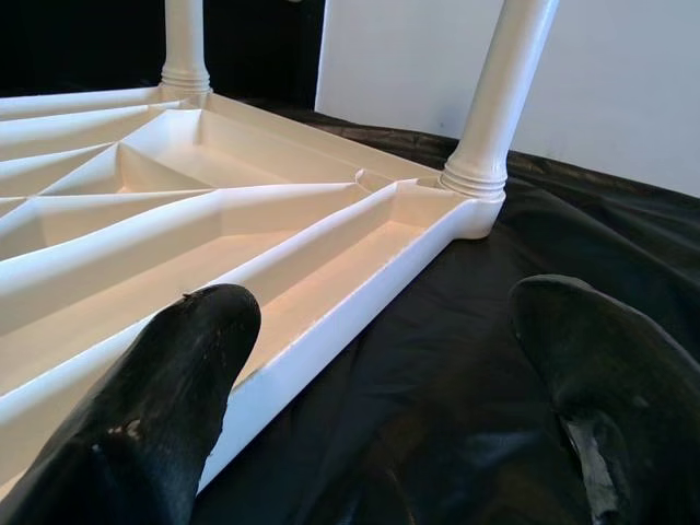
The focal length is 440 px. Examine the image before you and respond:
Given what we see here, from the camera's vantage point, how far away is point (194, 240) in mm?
260

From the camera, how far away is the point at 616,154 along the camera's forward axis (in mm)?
567

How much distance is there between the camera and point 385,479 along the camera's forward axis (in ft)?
0.529

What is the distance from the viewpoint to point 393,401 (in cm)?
19.3

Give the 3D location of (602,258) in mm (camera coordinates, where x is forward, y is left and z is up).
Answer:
(324, -186, -1)

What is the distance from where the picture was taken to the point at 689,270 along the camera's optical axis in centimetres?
33.7

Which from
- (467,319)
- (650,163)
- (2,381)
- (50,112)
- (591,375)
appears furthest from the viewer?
(650,163)

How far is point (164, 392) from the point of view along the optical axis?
2.44 inches

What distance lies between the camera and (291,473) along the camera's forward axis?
158mm

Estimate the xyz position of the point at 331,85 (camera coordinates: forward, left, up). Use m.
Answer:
(0.632, 0.027, 0.246)

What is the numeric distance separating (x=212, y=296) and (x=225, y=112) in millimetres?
386

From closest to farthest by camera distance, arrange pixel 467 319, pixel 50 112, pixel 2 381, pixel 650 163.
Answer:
pixel 2 381 → pixel 467 319 → pixel 50 112 → pixel 650 163

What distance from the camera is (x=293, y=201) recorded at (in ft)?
0.983

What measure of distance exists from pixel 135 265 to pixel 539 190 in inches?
13.08

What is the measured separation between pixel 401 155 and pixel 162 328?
1.331ft

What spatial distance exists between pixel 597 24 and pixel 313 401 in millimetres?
567

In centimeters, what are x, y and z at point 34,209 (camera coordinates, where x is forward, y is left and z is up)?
(23.8, 17.2, 2.6)

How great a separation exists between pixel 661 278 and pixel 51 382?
1.144ft

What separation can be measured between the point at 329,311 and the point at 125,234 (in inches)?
4.56

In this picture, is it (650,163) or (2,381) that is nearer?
(2,381)

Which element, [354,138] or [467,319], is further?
[354,138]

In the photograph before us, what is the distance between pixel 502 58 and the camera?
11.83 inches
